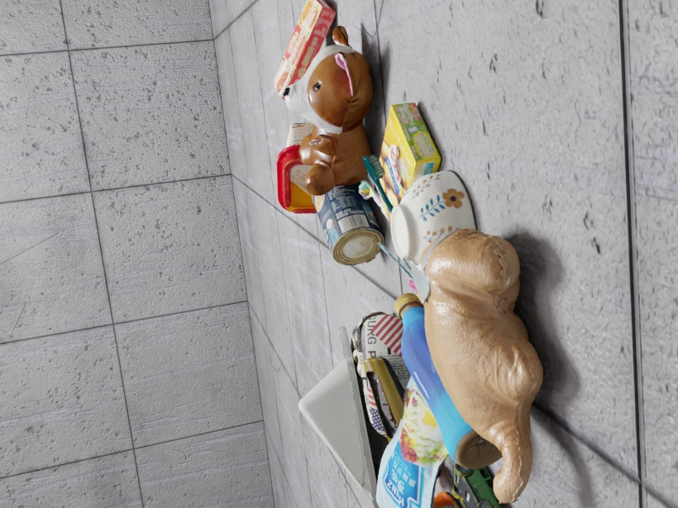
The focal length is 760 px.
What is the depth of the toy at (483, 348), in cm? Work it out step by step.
Edge pixels: (457, 230), (515, 499)
True size ~ 23.6 cm
Size in the image = sqrt((515 - 457)**2 + (499 - 230)**2) = 275 px
Distance from the camera = focal length * true size / size in the image = 760 * 23.6 / 275 = 65.2 cm
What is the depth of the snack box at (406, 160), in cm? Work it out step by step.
Edge pixels: (397, 103), (397, 205)
True size ~ 11.5 cm
Size in the image = 205 - 103 = 102 px
Distance from the camera = focal length * true size / size in the image = 760 * 11.5 / 102 = 85.7 cm
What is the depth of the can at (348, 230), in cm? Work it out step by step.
Edge pixels: (336, 186), (366, 262)
True size ~ 11.4 cm
Size in the image = sqrt((366 - 336)**2 + (262 - 186)**2) = 82 px
Distance from the camera = focal length * true size / size in the image = 760 * 11.4 / 82 = 105.7 cm
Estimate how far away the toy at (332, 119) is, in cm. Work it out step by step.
Edge pixels: (332, 30), (365, 176)
True size ~ 19.4 cm
Size in the image = sqrt((365 - 332)**2 + (176 - 30)**2) = 150 px
Distance from the camera = focal length * true size / size in the image = 760 * 19.4 / 150 = 98.3 cm
